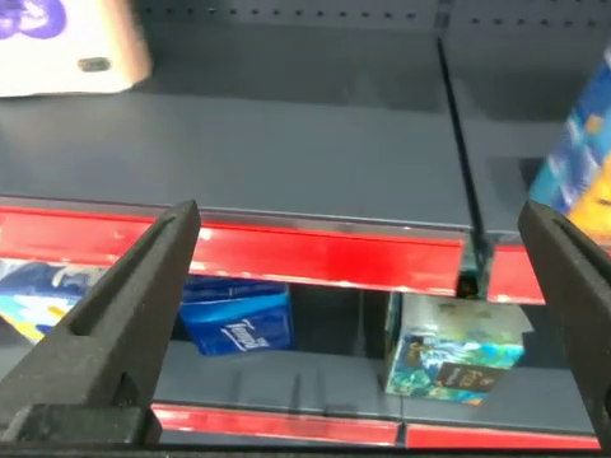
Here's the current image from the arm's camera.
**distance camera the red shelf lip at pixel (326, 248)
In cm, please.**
It's 27.9 cm away.

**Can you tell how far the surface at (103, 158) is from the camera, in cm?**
Roughly 33.0 cm from the viewpoint.

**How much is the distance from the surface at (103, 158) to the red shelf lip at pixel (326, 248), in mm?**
189 mm

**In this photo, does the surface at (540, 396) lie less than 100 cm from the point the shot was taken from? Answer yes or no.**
Yes

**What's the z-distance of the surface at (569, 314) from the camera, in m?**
Close to 0.098 m.

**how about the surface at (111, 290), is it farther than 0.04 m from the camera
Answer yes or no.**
Yes

